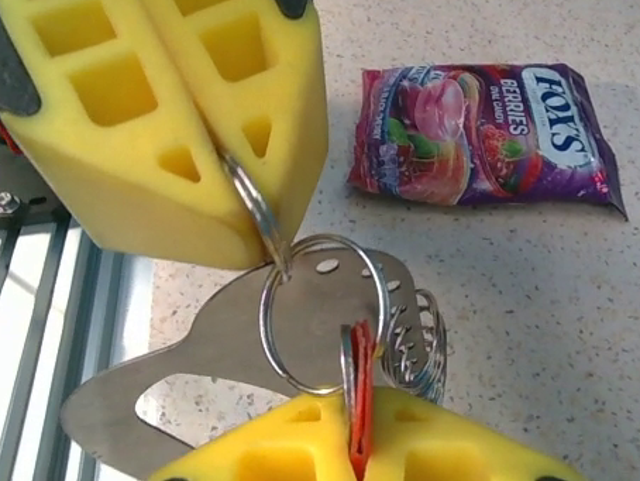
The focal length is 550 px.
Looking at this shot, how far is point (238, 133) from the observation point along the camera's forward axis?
0.083m

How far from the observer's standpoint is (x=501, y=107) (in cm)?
33.1

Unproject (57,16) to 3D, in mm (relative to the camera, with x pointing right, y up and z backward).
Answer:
(-40, 34, -83)

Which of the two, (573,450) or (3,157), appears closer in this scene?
(573,450)

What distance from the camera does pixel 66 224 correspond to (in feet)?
1.140

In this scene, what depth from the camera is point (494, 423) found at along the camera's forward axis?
24.8cm

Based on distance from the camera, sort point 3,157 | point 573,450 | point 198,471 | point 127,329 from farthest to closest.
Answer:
point 3,157 → point 127,329 → point 573,450 → point 198,471

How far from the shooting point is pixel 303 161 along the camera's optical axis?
0.089 metres

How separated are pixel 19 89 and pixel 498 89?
0.313 metres

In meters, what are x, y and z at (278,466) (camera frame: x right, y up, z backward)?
(-0.005, -0.030, -0.074)

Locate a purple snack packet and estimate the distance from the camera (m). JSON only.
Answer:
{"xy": [487, 137], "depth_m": 0.324}

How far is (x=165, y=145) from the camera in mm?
80

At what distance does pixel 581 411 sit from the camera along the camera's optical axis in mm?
247

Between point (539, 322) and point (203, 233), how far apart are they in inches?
9.26

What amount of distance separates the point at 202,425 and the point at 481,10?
15.70 inches

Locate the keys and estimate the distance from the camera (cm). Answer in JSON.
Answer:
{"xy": [360, 413], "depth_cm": 7.4}

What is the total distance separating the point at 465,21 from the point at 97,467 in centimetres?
41.3

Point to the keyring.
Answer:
(182, 354)

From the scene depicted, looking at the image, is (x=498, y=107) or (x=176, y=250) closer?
(x=176, y=250)

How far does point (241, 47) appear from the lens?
89mm
